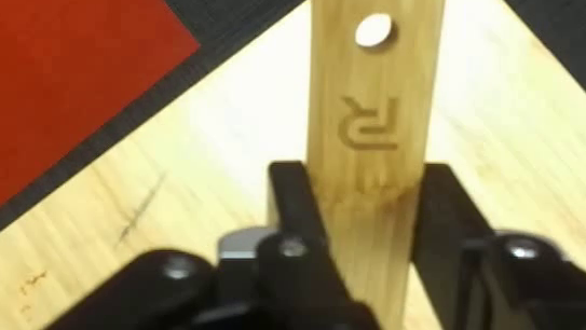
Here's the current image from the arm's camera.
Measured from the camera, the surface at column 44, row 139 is 1280 mm away.
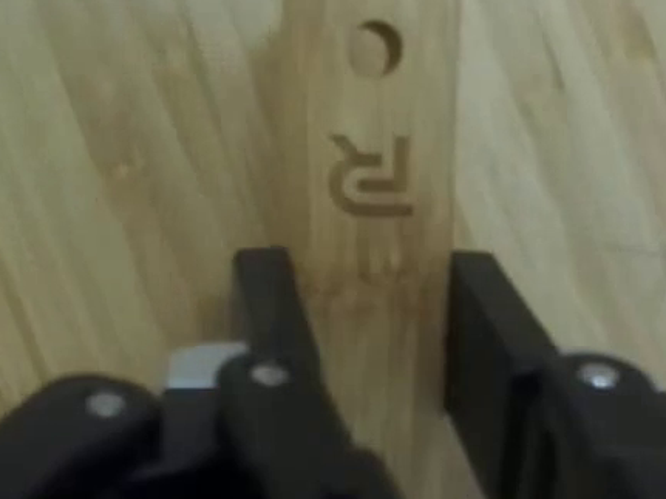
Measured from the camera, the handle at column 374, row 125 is 166 mm away.
